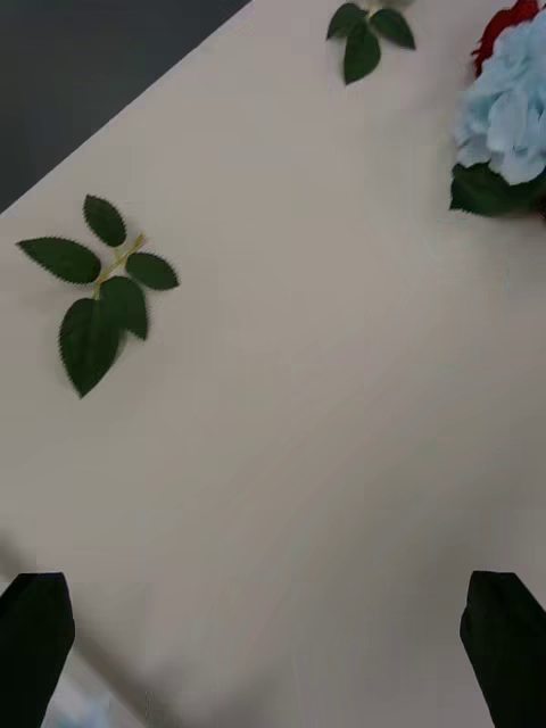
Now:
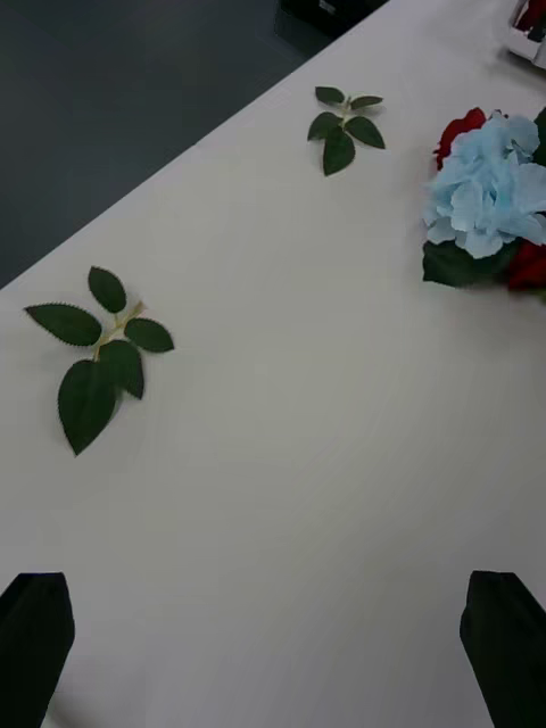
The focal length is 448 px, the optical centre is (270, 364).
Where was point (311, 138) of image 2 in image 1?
[330, 36]
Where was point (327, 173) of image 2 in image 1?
[347, 81]
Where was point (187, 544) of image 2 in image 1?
[195, 486]
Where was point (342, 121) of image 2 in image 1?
[368, 14]
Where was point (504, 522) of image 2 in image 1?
[517, 468]
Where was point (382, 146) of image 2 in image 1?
[412, 45]
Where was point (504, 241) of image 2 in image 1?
[545, 164]
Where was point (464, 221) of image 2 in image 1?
[502, 139]
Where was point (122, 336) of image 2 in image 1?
[123, 272]
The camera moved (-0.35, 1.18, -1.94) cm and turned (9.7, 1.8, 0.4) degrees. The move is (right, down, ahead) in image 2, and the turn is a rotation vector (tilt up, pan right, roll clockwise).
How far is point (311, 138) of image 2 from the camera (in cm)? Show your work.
In image 1: (330, 36)
Lens distortion: too large to triangulate
Estimated depth ≈ 53.6 cm
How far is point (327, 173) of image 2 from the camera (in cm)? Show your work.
In image 1: (347, 81)
Lens distortion: small
Without the rotation = (347, 81) rotated by (-9.7, -1.8, -0.4) degrees = (325, 178)
Disparity in y = 178 - 173 = 5 px, too small to triangulate
Estimated depth ≈ 51.3 cm
